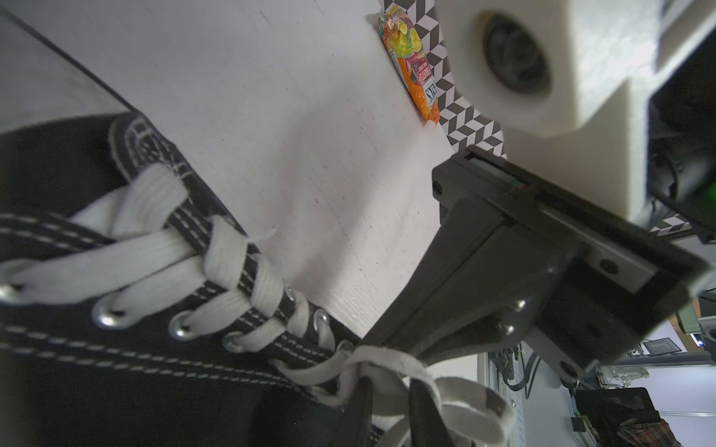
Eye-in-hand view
### so is the colourful candy bag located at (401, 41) left of the tool tip or what
Write 1 for yes and 0 for no.
0

### Robot self-check: advance 0.5 m in gripper direction; still short of the colourful candy bag? Write 1 for yes and 0 for no.
0

